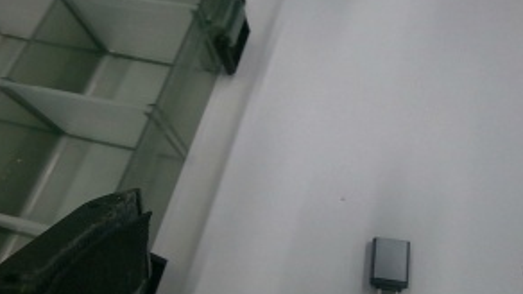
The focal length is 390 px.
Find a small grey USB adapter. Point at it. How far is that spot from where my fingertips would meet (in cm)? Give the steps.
Where the fingertips would meet: pixel (335, 203), depth ~ 11.4 cm
Small grey USB adapter: pixel (391, 251), depth ~ 15.3 cm
Forward = object depth - fingertip depth = 15.3 - 11.4 = 3.9 cm
Right of the fingertips ~ 2.5 cm
Down from the fingertips ~ 2.2 cm
Distance = sqrt(forward**2 + right**2 + down**2) = sqrt(3.9**2 + 2.5**2 + 2.2**2) = 5.1 cm
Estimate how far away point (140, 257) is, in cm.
8.4
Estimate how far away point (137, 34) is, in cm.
18.0
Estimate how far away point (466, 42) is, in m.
0.197
